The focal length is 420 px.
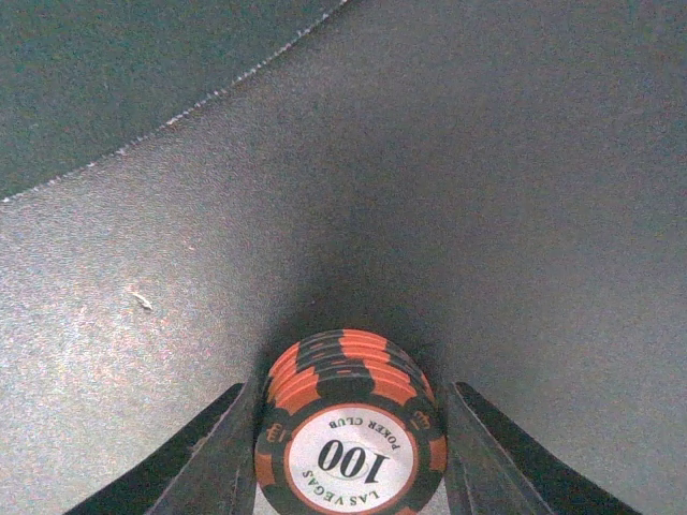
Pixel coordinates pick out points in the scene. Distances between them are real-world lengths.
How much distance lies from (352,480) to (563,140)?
8.4cm

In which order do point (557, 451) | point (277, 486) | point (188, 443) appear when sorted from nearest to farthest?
point (188, 443) → point (277, 486) → point (557, 451)

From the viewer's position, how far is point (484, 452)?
0.067 metres

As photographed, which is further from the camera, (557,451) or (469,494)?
(557,451)

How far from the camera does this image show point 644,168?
9.0 centimetres

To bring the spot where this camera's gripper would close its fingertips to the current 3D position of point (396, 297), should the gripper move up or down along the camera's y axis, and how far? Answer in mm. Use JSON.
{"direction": "up", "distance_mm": 24}

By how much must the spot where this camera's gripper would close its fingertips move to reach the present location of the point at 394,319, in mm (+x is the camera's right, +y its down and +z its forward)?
(10, -19, 1)

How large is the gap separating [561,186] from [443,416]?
5.6 centimetres

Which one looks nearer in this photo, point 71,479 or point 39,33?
point 39,33

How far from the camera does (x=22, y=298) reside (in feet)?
0.306

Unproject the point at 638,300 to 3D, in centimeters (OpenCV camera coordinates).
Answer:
(7.0, 1.0, 9.7)

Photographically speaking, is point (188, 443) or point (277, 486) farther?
point (277, 486)

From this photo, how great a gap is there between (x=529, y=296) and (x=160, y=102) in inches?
3.53

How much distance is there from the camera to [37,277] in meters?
0.092

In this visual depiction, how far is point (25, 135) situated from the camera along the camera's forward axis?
0.274 ft

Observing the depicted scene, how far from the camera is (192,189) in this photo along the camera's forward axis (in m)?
0.089

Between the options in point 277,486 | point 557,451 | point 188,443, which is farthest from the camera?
point 557,451

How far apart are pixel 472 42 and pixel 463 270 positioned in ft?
0.155

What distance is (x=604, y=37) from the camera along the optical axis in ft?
0.274

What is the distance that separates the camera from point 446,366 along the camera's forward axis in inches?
3.93

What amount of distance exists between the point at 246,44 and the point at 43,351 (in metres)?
0.082

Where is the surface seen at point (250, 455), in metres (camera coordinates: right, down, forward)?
(-0.018, 0.040, 0.085)

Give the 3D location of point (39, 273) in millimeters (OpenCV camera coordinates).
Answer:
(-66, 3, 92)

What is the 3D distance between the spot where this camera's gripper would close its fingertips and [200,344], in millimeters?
37

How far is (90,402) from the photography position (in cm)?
10.0

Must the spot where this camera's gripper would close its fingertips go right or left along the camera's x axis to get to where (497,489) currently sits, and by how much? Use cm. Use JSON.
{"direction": "right", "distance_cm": 2.1}
